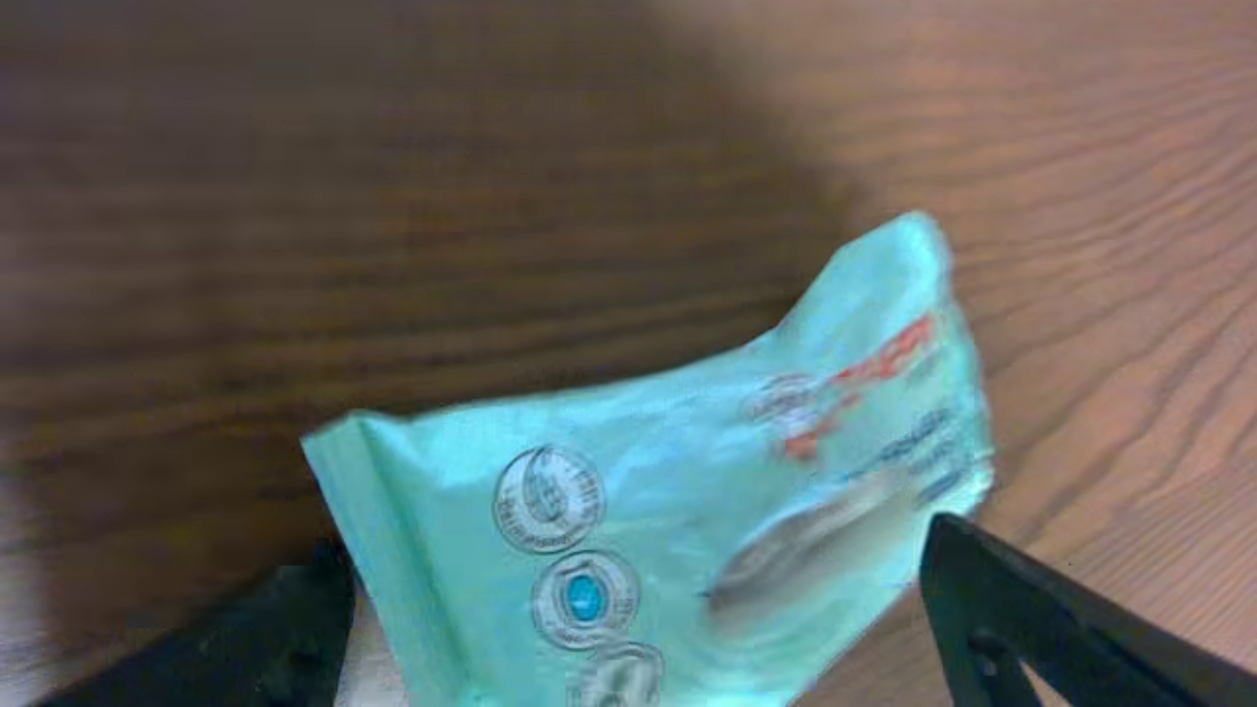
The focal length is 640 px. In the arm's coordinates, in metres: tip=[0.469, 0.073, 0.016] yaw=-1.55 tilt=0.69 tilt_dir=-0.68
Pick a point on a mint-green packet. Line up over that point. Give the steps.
Mint-green packet: pixel (668, 531)
Going straight down, the gripper lands at: (621, 584)
Offset right in the picture ≈ 0.005 m
Offset up in the picture ≈ 0.008 m
Picture right, in the arm's axes = (cos(yaw), sin(yaw)) = (cos(-1.55), sin(-1.55)) = (0.021, -1.000)
Picture up, in the arm's axes = (-sin(yaw), cos(yaw)) = (1.000, 0.021)
Move = offset right · picture right + offset up · picture up = 0.005 · (0.021, -1.000) + 0.008 · (1.000, 0.021) = (0.008, -0.005) m
Goal = tip + move = (0.469, 0.073) + (0.008, -0.005) = (0.477, 0.068) m
Distance to move = √(0.008² + (-0.005)²) = 0.009 m
Lined up before the move (within 0.02 m)? 0.009 < 0.02, so yes
